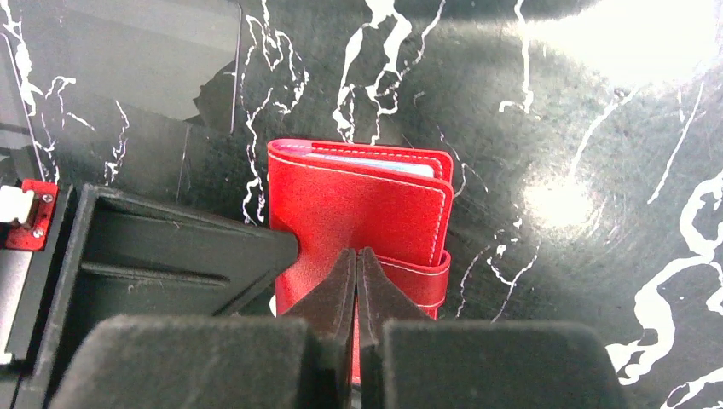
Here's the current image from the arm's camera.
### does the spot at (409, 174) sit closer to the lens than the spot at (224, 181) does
yes

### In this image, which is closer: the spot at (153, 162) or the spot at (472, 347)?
The spot at (472, 347) is the nearer one.

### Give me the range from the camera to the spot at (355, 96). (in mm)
The depth is 145mm.

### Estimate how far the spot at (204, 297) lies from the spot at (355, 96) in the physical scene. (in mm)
The distance is about 95mm.

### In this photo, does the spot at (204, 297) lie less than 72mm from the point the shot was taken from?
no

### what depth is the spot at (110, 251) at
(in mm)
It's 118mm away.

